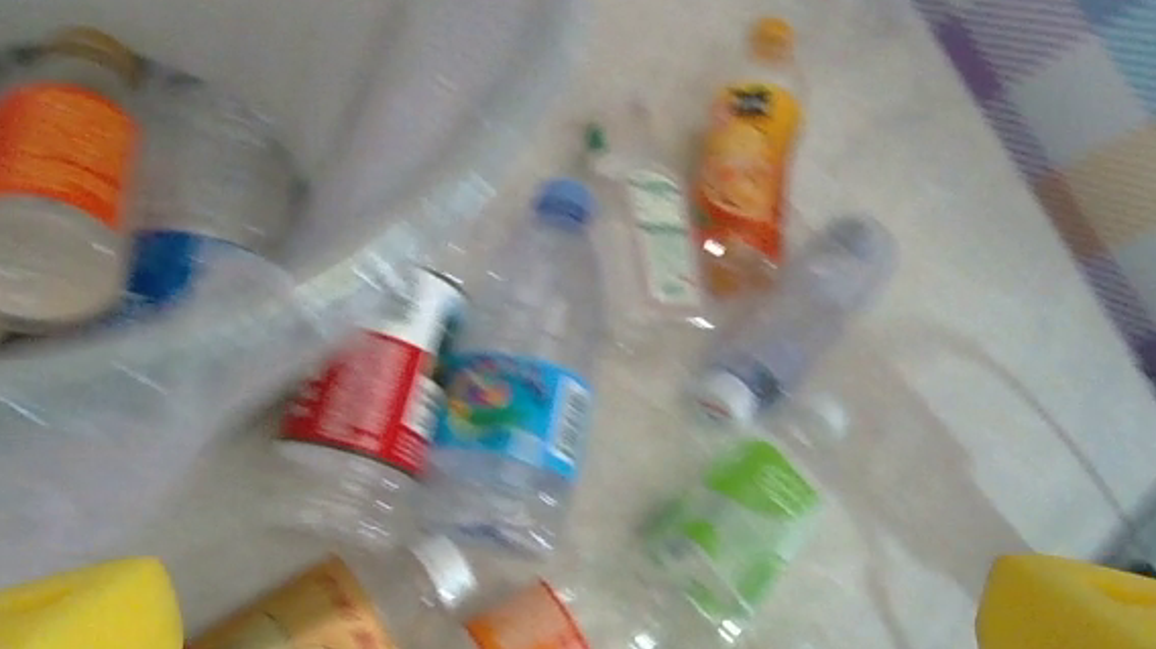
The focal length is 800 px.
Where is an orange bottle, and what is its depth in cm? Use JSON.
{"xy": [756, 127], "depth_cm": 49.2}
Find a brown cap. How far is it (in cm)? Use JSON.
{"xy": [78, 41], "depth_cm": 35.8}
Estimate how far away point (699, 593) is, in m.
0.38
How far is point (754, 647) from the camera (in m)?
0.44
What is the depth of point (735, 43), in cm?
59.8
